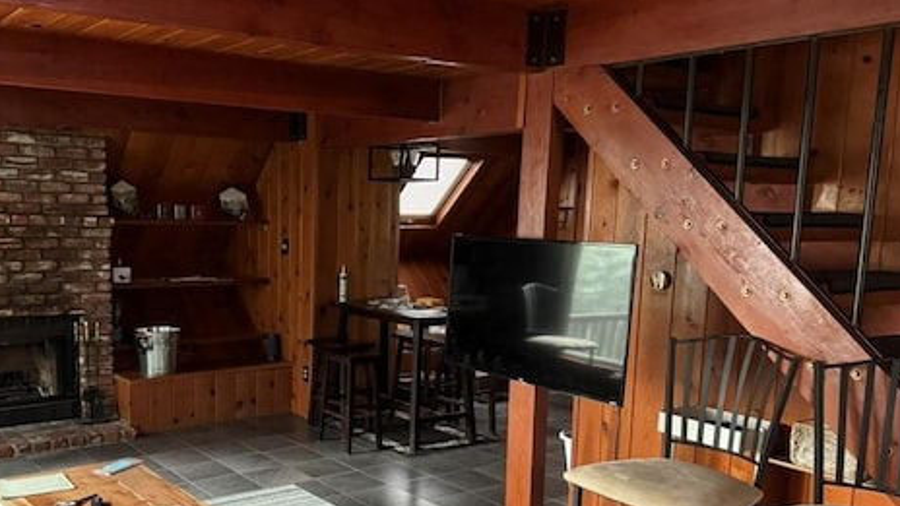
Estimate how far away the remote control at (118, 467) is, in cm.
379.6
